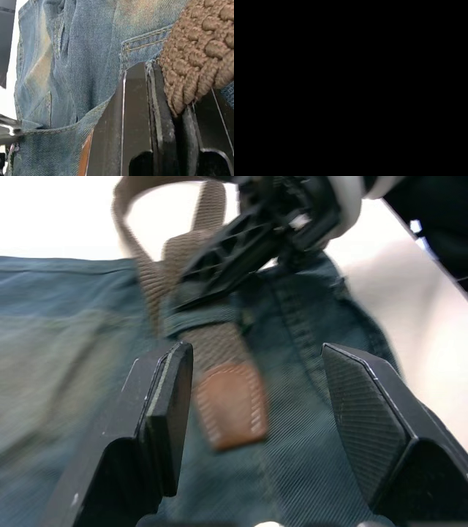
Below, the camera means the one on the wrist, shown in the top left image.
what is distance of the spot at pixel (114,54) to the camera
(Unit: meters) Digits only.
0.183
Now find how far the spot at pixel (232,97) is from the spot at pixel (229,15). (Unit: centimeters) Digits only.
4.0
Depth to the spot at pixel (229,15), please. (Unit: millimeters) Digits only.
57
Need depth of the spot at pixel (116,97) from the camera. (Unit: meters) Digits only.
0.071
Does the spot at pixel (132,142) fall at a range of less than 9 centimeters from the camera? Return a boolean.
True
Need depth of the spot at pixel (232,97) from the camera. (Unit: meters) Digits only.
0.088
